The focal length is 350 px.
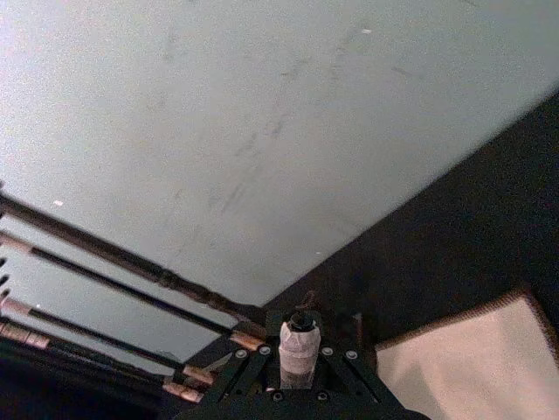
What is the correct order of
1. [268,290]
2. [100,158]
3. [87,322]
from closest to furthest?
[100,158] → [268,290] → [87,322]

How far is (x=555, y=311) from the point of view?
0.205m

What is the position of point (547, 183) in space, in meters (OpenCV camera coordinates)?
(0.195, -0.020, 0.247)

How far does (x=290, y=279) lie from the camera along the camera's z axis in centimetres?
54.7

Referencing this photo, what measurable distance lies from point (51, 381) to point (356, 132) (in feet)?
3.423

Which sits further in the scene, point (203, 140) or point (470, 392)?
point (203, 140)

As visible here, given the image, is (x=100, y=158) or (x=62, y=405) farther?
(x=62, y=405)

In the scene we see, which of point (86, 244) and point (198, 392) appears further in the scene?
point (198, 392)

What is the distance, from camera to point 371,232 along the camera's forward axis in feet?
1.366

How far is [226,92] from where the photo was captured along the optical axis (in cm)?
32.7

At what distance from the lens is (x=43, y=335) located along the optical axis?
0.372 metres

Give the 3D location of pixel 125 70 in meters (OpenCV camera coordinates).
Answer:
(-0.144, -0.132, 0.323)

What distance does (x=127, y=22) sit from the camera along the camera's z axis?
29.1 cm

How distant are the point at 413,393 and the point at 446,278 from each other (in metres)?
0.094

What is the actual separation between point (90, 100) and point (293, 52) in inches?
8.55

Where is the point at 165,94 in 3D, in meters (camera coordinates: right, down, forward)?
(-0.110, -0.113, 0.337)

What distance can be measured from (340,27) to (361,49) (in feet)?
0.082

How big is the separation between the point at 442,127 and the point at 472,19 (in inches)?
3.65

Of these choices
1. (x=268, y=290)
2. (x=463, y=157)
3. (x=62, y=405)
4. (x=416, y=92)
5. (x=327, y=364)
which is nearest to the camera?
(x=327, y=364)

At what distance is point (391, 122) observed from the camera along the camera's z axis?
0.326 meters

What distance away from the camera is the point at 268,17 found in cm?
27.4

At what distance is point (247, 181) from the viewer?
1.333 ft

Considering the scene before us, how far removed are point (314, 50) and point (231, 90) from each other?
0.281 feet
